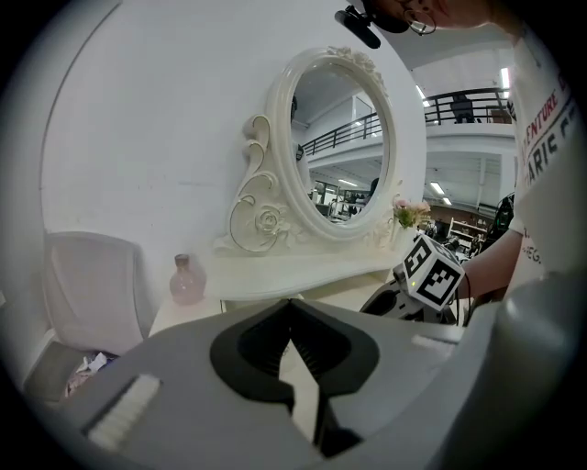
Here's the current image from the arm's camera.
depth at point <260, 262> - 315 mm
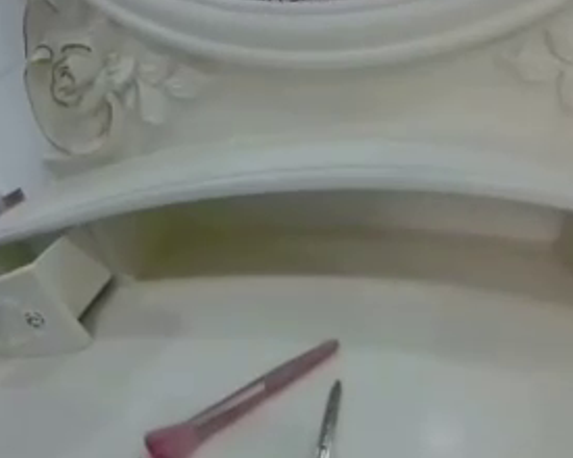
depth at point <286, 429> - 129 mm
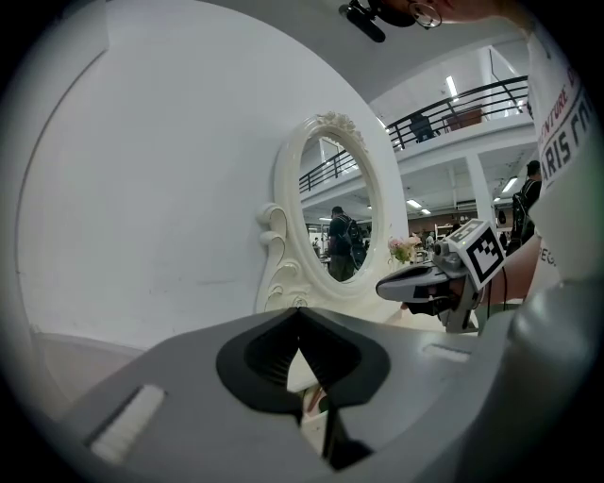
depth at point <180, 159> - 235 mm
